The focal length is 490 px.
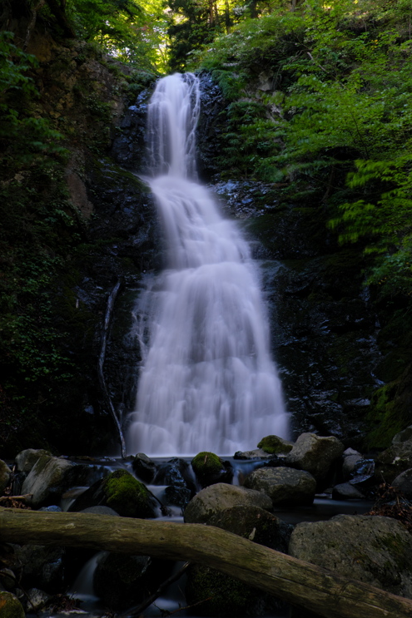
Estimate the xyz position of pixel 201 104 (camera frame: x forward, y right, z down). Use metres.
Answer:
(17.50, -0.15, -7.48)

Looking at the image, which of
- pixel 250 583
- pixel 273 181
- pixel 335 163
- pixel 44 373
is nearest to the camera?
pixel 250 583

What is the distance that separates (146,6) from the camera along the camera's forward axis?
77.3 feet

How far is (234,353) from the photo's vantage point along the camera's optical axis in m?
9.66

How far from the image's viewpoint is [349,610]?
2.59 meters

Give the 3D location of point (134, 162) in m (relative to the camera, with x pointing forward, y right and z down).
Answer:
(15.77, -2.35, -4.81)

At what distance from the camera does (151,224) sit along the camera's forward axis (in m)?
12.7

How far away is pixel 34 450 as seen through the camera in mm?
6216

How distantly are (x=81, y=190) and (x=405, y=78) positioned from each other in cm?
773

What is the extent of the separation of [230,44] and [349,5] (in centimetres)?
439

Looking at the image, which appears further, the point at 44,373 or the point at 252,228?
the point at 252,228

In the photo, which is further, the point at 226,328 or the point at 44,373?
the point at 226,328

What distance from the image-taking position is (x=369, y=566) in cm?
326

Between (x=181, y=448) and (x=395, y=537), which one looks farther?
(x=181, y=448)

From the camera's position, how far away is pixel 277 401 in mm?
8795

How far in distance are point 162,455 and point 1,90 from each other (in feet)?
22.3

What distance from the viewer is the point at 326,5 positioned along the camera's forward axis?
49.3 feet

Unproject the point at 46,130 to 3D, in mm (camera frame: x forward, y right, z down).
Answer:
(9294, -3132, -3505)

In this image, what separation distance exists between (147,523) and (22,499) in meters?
2.62

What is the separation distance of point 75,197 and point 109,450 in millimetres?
6436

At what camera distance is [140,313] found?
10124mm

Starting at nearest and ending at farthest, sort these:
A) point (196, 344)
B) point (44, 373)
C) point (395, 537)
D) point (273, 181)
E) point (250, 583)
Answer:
1. point (250, 583)
2. point (395, 537)
3. point (44, 373)
4. point (196, 344)
5. point (273, 181)

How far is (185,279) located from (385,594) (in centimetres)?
885
